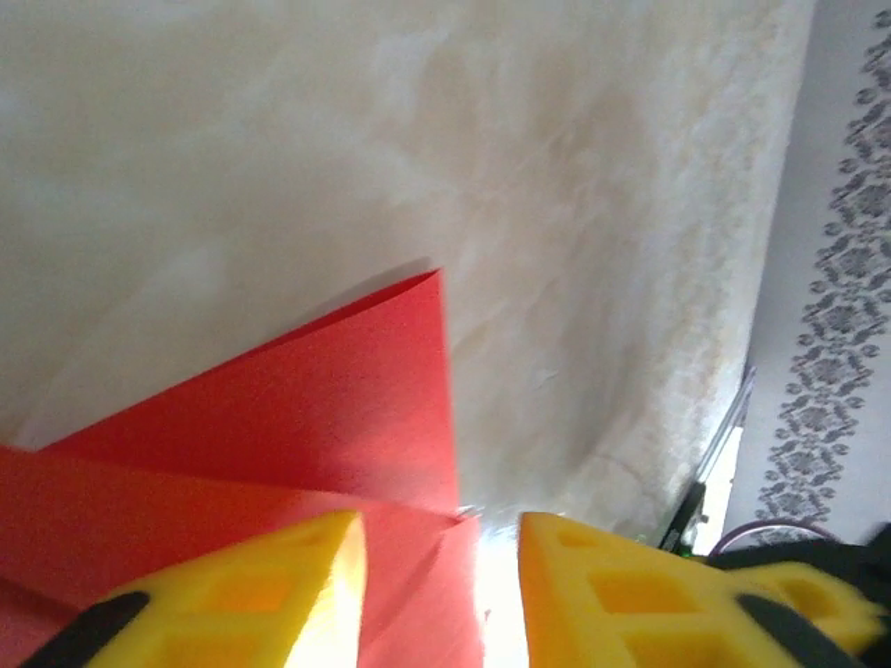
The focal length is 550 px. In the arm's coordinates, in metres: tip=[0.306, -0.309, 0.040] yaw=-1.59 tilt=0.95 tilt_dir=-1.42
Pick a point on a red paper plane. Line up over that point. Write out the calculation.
Red paper plane: at (320, 405)
Where the gripper would land: (344, 492)
Offset right in the picture ≈ -0.004 m
Offset up in the picture ≈ 0.020 m
Picture right, in the arm's axes = (cos(yaw), sin(yaw)) = (cos(-1.59), sin(-1.59)) = (-0.019, -1.000)
Picture up, in the arm's axes = (-sin(yaw), cos(yaw)) = (1.000, -0.019)
Move = offset right · picture right + offset up · picture up = -0.004 · (-0.019, -1.000) + 0.020 · (1.000, -0.019) = (0.020, 0.004) m
New position = tip + move = (0.306, -0.309) + (0.020, 0.004) = (0.326, -0.305) m
Length of the move = √(0.020² + 0.004²) = 0.02040 m
Lined up to begin with (within 0.02 m)? 0.02040 ≥ 0.02, so no
